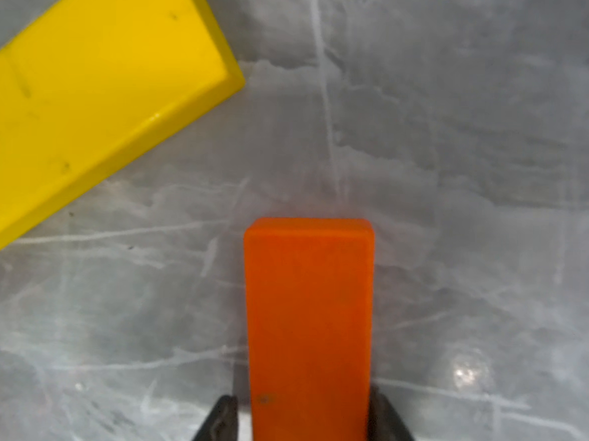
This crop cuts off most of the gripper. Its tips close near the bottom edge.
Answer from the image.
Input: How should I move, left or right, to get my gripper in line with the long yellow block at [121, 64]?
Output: Left, no doubt.
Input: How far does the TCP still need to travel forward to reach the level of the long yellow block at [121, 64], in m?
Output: About 0.014 metres.
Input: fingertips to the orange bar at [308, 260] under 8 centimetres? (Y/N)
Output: Y
